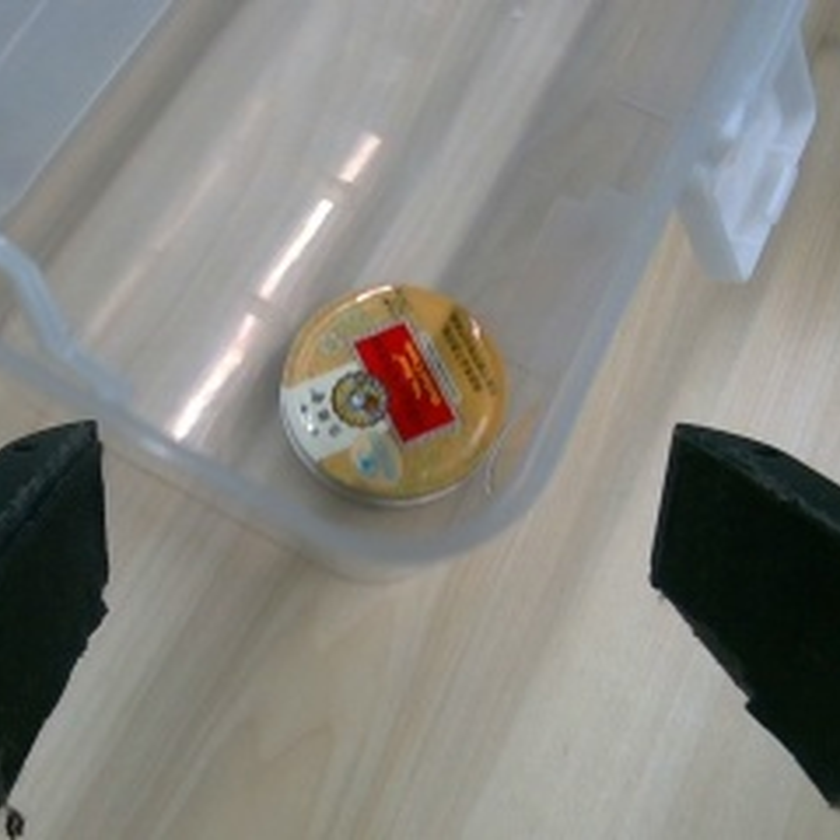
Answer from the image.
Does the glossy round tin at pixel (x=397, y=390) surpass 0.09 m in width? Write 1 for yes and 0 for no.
0
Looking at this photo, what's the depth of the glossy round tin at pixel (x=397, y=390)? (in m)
Around 0.236 m
